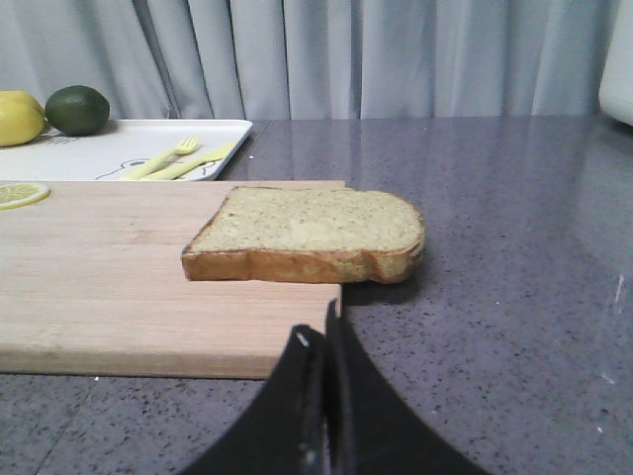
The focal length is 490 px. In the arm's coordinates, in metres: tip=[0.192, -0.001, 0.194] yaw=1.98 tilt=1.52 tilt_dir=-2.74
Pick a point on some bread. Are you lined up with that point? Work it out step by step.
Bread: pixel (310, 235)
Going straight down, the gripper lands: below the image
Error right in the image ≈ -0.009 m
Error up in the image ≈ 0.176 m
Image right, in the arm's axes = (cos(yaw), sin(yaw)) = (cos(1.98), sin(1.98)) = (-0.398, 0.917)
Image up, in the arm's axes = (-sin(yaw), cos(yaw)) = (-0.917, -0.398)
Move = error right · image right + error up · image up = -0.009 · (-0.398, 0.917) + 0.176 · (-0.917, -0.398) = (-0.158, -0.078) m
New position = tip + move = (0.192, -0.001) + (-0.158, -0.078) = (0.034, -0.079) m
Distance to move = √((-0.158)² + (-0.078)²) = 0.176 m
Lined up (within 0.02 m)? 0.176 ≥ 0.02, so no
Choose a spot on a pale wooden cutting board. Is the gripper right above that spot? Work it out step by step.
Pale wooden cutting board: pixel (119, 277)
Going straight down, the gripper lands: below the image
Error right in the image ≈ -0.124 m
Error up in the image ≈ 0.162 m
Image right, in the arm's axes = (cos(yaw), sin(yaw)) = (cos(1.98), sin(1.98)) = (-0.398, 0.917)
Image up, in the arm's axes = (-sin(yaw), cos(yaw)) = (-0.917, -0.398)
Move = error right · image right + error up · image up = -0.124 · (-0.398, 0.917) + 0.162 · (-0.917, -0.398) = (-0.099, -0.178) m
New position = tip + move = (0.192, -0.001) + (-0.099, -0.178) = (0.093, -0.179) m
Distance to move = √((-0.099)² + (-0.178)²) = 0.204 m
Lined up (within 0.02 m)? 0.204 ≥ 0.02, so no
